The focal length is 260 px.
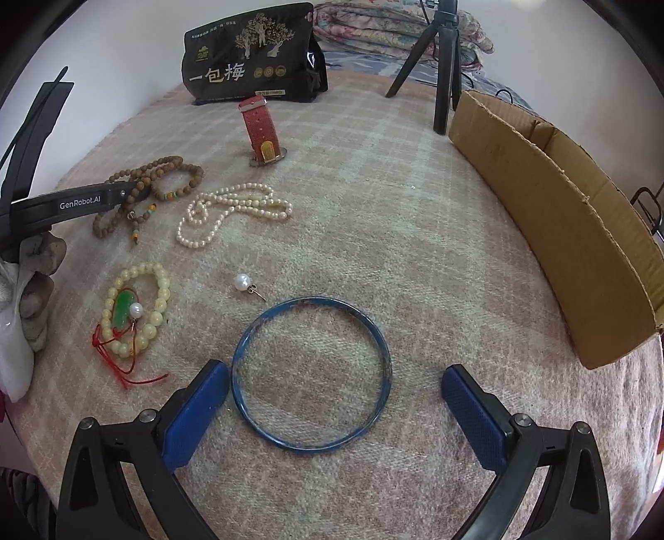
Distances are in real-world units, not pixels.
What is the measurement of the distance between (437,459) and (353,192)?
6.37 inches

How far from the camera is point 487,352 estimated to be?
109mm

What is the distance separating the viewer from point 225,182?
6.80 inches

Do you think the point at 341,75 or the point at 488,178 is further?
the point at 341,75

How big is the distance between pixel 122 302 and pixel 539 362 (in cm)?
24.8

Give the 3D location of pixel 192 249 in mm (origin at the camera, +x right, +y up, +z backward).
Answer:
(-87, 24, -139)

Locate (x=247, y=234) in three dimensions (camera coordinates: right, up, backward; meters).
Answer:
(-0.051, 0.032, -0.144)

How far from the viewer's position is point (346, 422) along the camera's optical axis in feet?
0.311

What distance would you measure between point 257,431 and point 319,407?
28 mm

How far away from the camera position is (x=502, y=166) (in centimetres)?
14.8

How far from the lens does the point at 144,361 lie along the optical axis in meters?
0.103

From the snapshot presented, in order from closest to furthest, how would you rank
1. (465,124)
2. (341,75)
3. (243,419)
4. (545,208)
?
(243,419)
(545,208)
(465,124)
(341,75)

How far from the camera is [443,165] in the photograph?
0.191 metres

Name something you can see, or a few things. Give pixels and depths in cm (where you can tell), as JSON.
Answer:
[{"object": "plaid cloth", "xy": [374, 208], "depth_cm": 15.6}, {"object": "open cardboard box", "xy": [560, 216]}, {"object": "green pendant", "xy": [124, 309], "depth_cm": 11.6}, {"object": "pearl necklace", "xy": [254, 210]}, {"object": "red-strapped watch", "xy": [262, 133], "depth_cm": 14.8}, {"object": "blue bangle", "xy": [311, 374]}]

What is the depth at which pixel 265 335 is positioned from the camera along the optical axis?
0.113m

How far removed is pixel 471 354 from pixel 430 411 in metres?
0.035

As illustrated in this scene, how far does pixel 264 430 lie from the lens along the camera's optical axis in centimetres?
9.2

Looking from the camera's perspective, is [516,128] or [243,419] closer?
[243,419]
